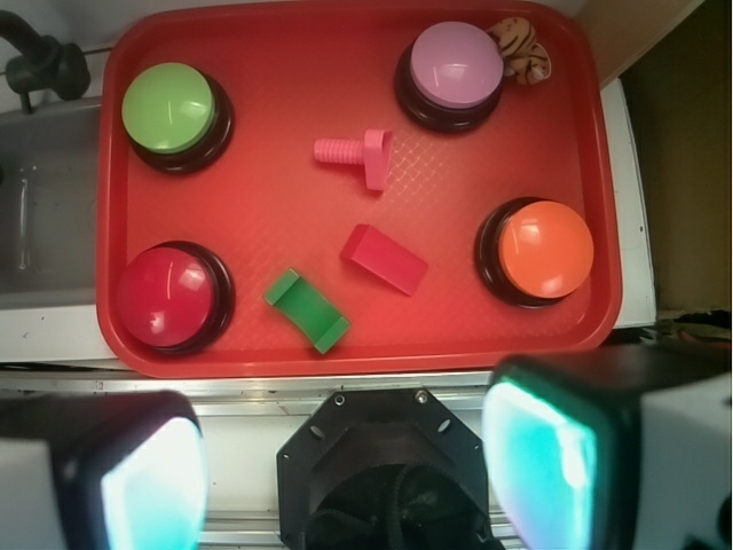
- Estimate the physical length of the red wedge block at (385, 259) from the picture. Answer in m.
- roughly 0.063 metres
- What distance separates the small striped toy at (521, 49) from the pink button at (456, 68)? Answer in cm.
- roughly 5.7 centimetres
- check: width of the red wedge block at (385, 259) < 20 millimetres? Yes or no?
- no
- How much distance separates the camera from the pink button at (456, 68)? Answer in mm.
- roughly 277 millimetres
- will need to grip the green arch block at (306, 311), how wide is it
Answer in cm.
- roughly 3.0 centimetres
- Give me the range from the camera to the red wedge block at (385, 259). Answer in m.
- roughly 0.291 metres
